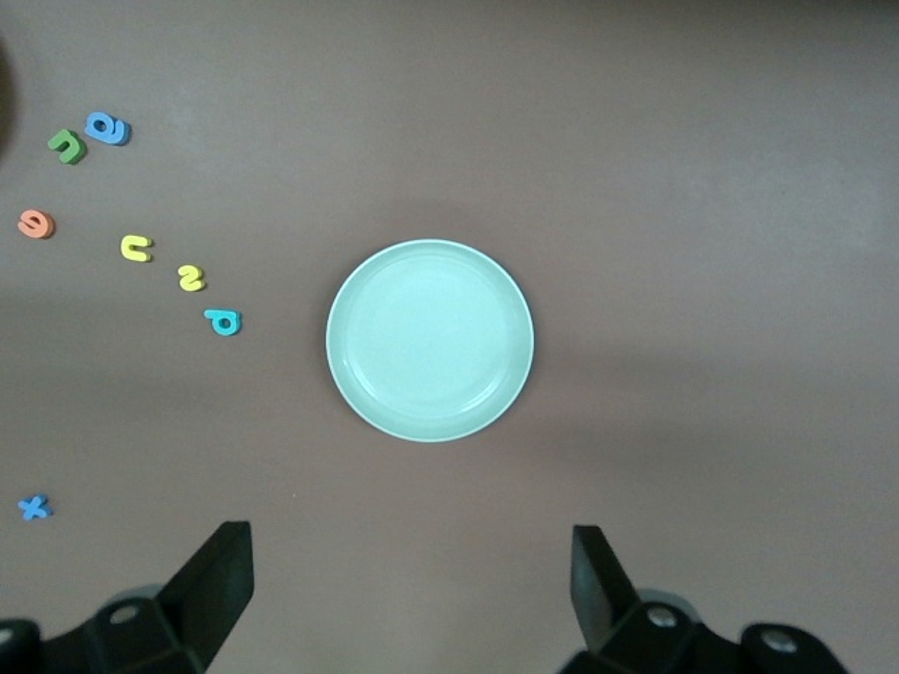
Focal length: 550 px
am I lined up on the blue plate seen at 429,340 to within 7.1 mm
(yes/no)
no
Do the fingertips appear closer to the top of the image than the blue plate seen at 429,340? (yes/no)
no
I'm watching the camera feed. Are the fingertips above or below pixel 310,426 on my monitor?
below
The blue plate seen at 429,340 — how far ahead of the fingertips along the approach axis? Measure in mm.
379
